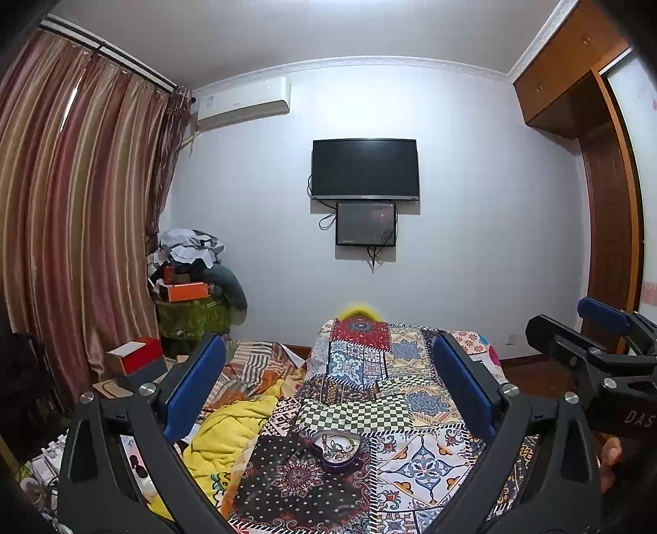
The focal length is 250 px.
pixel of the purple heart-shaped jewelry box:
(x=338, y=452)
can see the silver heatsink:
No
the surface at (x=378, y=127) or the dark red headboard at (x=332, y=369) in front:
Dark red headboard not found
